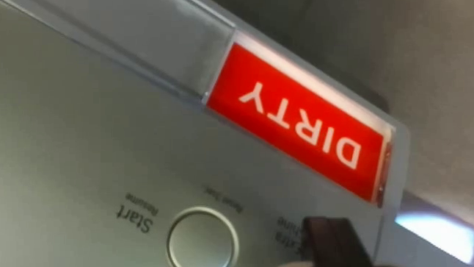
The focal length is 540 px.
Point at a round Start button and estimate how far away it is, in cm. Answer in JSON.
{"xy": [202, 244], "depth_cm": 16.4}
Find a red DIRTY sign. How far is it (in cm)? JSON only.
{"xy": [300, 121], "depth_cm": 20.9}
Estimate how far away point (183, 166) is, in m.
0.17
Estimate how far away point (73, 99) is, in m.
0.16
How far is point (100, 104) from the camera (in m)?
0.17
